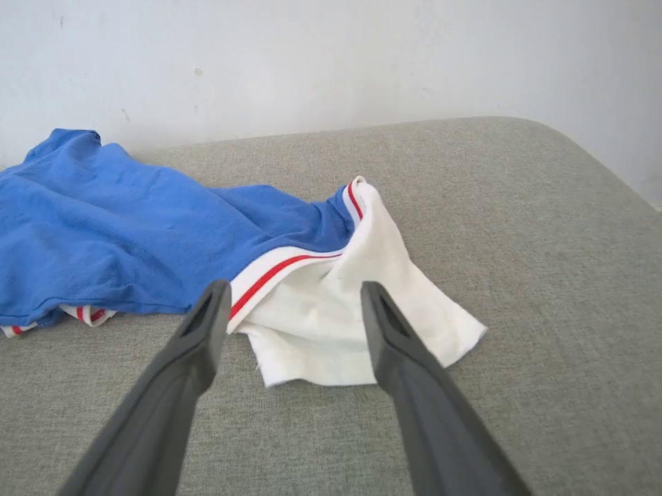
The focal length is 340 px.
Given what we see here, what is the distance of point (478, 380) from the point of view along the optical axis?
0.187 meters

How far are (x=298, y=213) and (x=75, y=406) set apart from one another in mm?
185

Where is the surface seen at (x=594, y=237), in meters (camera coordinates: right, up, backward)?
(0.196, 0.008, -0.272)

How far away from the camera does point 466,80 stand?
511 mm

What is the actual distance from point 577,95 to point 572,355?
49.7 cm

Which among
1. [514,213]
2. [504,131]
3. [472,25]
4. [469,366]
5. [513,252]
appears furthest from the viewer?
[472,25]

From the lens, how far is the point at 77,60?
43.5 cm

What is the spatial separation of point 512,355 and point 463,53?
43.8cm

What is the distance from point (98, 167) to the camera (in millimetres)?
330

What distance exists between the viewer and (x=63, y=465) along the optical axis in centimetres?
15.3

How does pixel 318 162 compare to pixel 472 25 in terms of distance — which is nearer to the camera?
pixel 318 162

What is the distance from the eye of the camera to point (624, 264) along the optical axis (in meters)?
0.252

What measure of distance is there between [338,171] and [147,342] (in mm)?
235

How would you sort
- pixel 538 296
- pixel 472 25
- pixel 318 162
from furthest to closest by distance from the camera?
1. pixel 472 25
2. pixel 318 162
3. pixel 538 296

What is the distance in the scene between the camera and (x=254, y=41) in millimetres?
449

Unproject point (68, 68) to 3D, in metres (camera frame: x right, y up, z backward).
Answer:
(-0.356, 0.246, -0.441)

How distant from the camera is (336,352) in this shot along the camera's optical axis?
0.606 ft

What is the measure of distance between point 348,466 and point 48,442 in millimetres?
161

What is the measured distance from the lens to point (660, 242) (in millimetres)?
273

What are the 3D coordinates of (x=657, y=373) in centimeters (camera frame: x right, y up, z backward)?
(18.0, -7.0, -19.3)

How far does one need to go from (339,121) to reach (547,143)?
0.272 metres

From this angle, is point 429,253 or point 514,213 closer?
point 429,253
